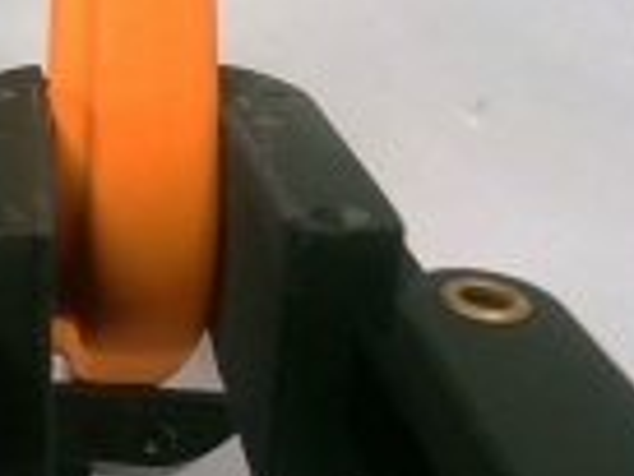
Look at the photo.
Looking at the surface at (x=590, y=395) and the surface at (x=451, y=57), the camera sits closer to the surface at (x=590, y=395).
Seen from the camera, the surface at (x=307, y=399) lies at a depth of 8.4 centimeters.
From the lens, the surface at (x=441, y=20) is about 26.6 centimeters away.
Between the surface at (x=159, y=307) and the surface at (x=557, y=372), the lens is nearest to the surface at (x=557, y=372).
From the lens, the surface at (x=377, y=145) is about 26.3 centimeters away.
